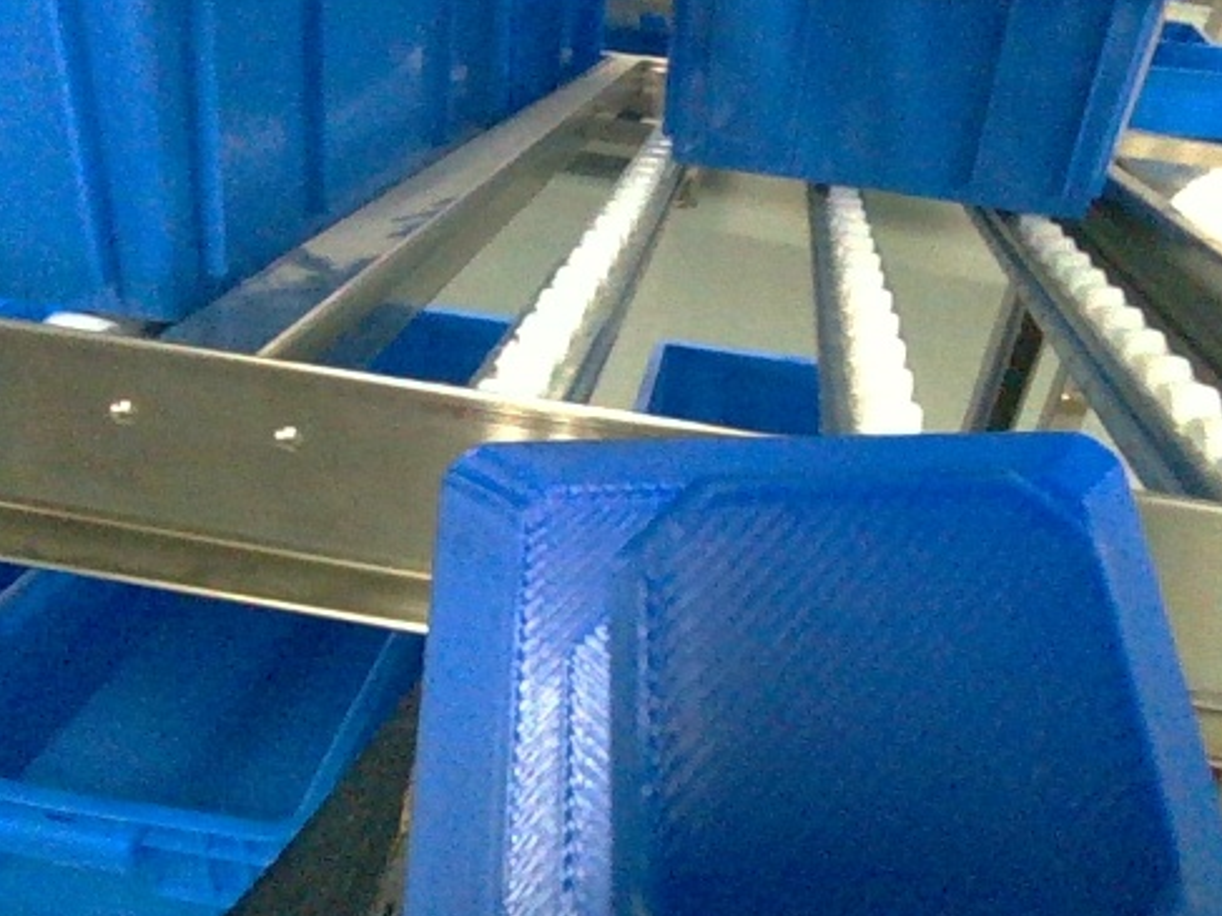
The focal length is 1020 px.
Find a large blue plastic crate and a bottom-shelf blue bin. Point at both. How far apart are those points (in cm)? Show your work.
Large blue plastic crate: pixel (987, 811), depth ≈ 6.2 cm
Bottom-shelf blue bin: pixel (33, 761), depth ≈ 83.7 cm
Offset in the image plane ≈ 59.5 cm
Depth offset = 83.7 - 6.2 = 77.5 cm
Distance = sqrt(offset in the image plane^2 + depth offset^2) = sqrt(59.5^2 + 77.5^2) = 97.7 cm
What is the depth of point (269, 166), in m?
0.431
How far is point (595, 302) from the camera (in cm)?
51.2
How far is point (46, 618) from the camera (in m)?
0.822
